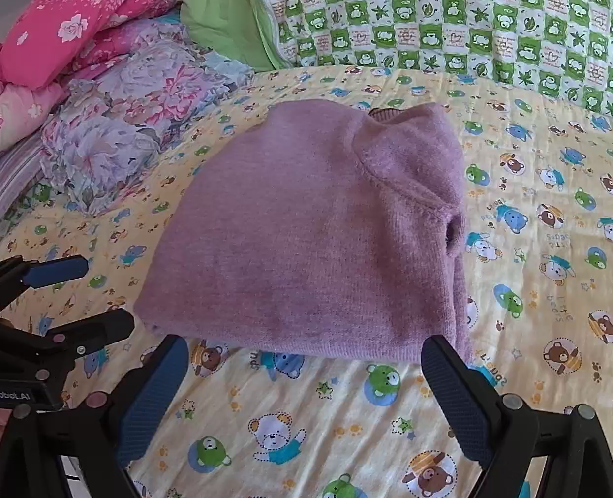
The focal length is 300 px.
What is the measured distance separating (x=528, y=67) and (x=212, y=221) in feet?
1.592

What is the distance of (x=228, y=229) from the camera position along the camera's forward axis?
20.1cm

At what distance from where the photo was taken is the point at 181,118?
0.516m

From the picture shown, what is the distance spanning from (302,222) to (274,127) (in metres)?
0.165

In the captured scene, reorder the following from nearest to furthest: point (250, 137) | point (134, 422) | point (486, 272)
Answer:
1. point (134, 422)
2. point (486, 272)
3. point (250, 137)

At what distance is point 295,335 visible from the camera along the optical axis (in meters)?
0.163

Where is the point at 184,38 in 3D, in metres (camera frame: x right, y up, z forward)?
(-0.280, 0.490, 0.536)

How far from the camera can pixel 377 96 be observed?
40.2 centimetres

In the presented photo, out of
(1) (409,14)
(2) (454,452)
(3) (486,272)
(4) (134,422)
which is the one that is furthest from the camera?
(1) (409,14)

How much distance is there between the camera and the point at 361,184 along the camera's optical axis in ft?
0.748

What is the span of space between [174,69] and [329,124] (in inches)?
17.25

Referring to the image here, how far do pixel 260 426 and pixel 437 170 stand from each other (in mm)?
210

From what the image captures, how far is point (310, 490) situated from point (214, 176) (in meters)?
0.251

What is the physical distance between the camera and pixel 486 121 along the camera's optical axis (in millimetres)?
305

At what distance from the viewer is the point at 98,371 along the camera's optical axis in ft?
0.659

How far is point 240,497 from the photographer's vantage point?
0.129 meters

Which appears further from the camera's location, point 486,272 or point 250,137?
point 250,137

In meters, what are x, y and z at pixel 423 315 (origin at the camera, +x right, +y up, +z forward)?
(0.058, -0.032, 0.138)

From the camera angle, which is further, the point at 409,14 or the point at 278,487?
the point at 409,14

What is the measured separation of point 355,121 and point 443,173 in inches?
4.97

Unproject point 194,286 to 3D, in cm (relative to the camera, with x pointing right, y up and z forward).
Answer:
(-7.5, -2.5, 19.3)

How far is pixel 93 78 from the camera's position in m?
0.447

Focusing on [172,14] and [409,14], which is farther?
[172,14]
